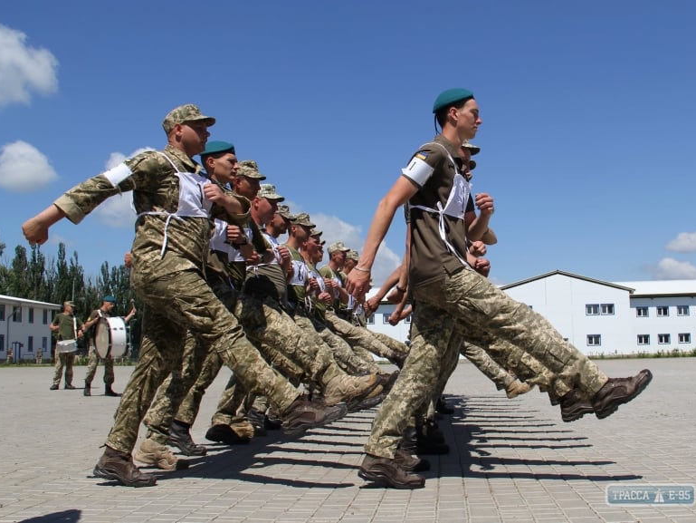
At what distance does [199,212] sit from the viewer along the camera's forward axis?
16.8 ft

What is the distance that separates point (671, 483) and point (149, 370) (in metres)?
3.48

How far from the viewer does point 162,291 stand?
4848 mm

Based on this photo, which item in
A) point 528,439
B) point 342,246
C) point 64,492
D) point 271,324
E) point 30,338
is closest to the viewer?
point 64,492

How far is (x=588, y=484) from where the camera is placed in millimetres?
4674

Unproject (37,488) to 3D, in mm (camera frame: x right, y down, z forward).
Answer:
(-2024, 1475, 4861)

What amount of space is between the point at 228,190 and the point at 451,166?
1.79m

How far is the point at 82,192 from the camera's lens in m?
4.58

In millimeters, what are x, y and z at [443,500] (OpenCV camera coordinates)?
(547, 1375, 4274)

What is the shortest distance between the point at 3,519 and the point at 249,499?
4.37 feet

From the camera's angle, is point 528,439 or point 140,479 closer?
point 140,479

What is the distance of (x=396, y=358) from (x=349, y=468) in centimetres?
424

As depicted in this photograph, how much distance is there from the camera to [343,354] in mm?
8633

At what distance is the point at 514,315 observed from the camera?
4614mm

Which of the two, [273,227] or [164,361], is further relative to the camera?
[273,227]

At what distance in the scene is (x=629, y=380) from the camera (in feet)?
14.7

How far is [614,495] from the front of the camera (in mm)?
4244

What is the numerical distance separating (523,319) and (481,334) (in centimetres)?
51

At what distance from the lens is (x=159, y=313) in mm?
5185

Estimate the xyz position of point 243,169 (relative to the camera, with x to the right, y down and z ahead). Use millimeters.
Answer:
(-997, -868, 7065)

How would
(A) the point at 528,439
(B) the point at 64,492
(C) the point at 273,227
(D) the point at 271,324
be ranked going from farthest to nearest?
1. (C) the point at 273,227
2. (A) the point at 528,439
3. (D) the point at 271,324
4. (B) the point at 64,492

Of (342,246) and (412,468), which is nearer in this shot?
(412,468)

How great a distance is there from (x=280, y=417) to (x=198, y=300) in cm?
92
